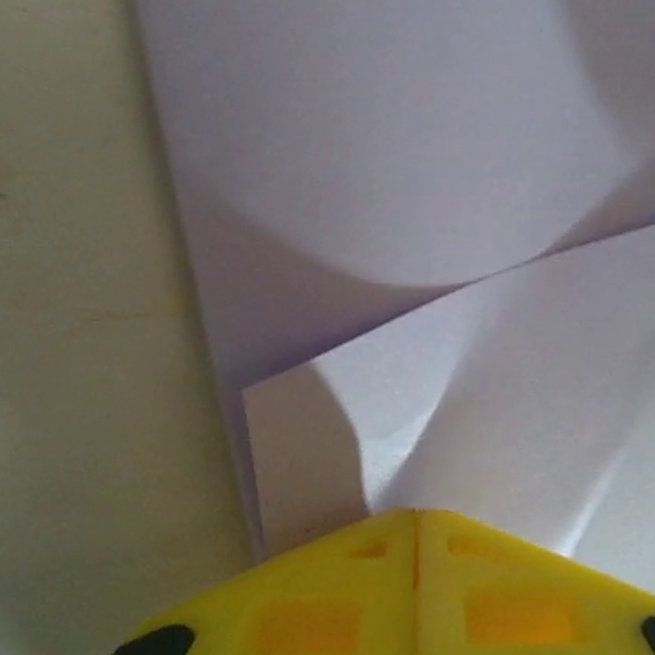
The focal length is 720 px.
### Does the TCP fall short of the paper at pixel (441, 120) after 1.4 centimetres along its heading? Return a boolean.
true

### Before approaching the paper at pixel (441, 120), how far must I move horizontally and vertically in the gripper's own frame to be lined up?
0.3 centimetres to the right; 5.0 centimetres up

